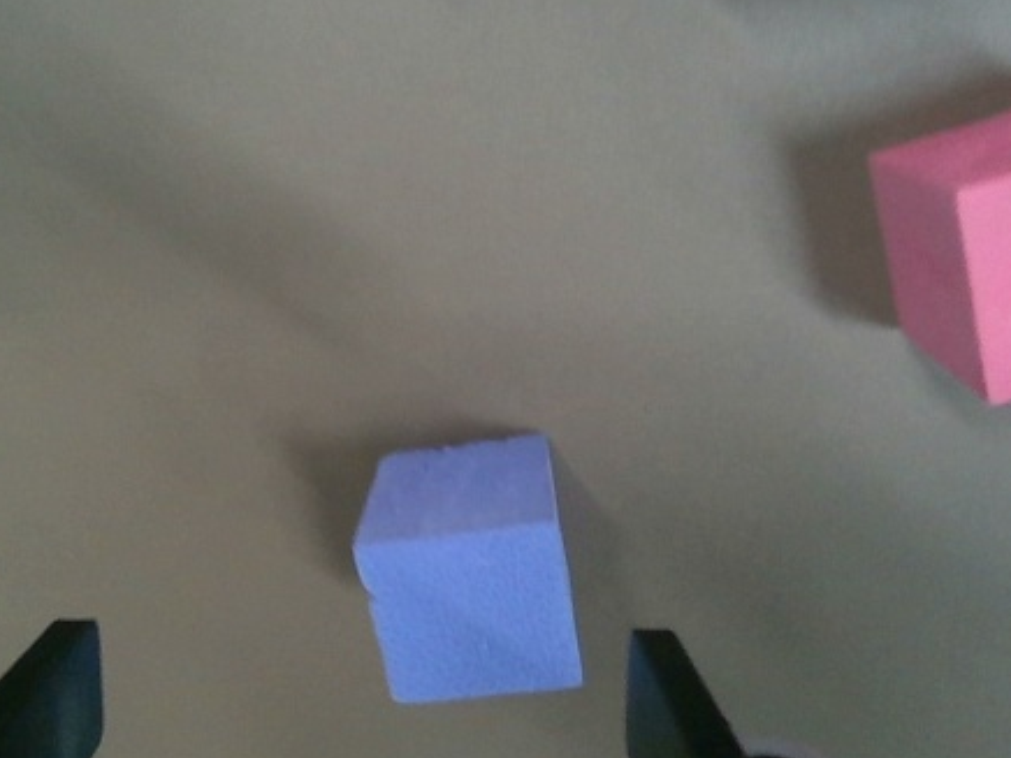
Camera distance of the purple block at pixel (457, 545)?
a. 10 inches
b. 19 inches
a. 10 inches
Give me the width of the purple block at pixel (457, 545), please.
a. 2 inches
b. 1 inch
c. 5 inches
a. 2 inches
